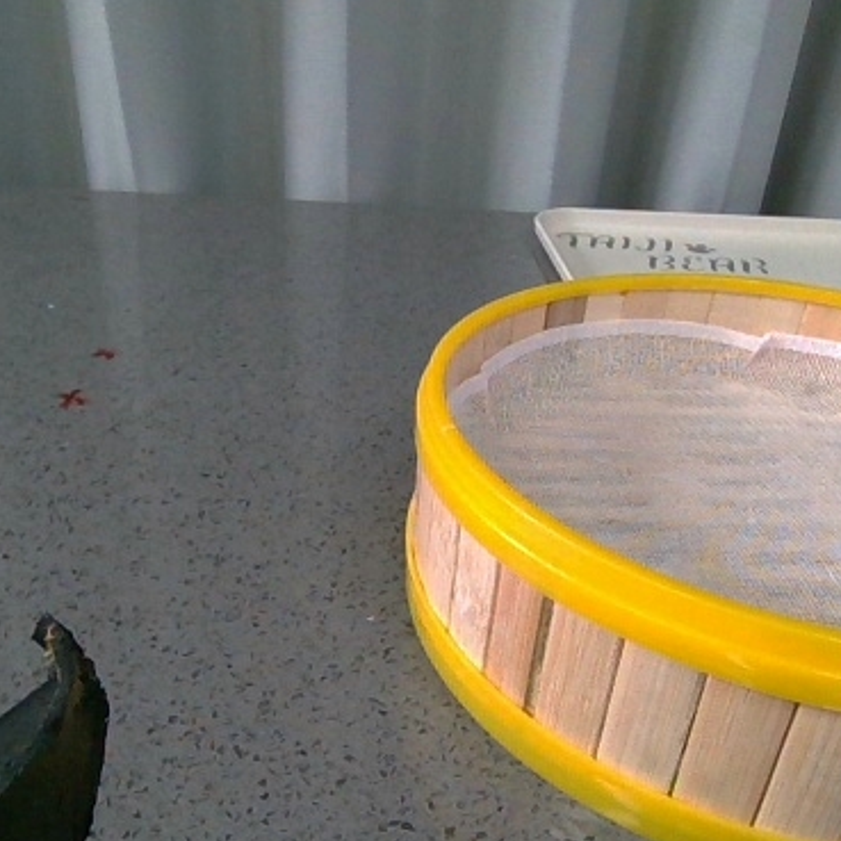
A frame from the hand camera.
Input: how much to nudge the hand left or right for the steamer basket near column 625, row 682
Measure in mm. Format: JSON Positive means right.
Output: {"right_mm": 40}
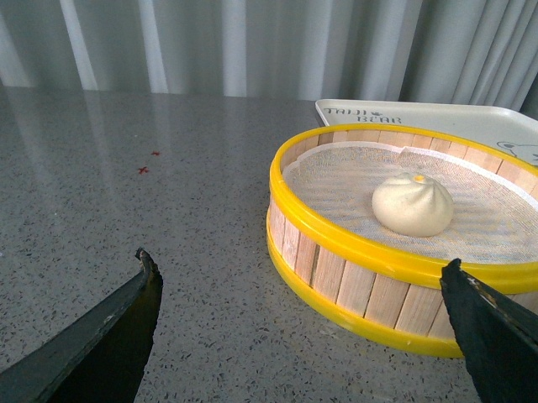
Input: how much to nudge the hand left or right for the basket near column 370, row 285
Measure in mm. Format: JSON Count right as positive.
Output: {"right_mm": 47}
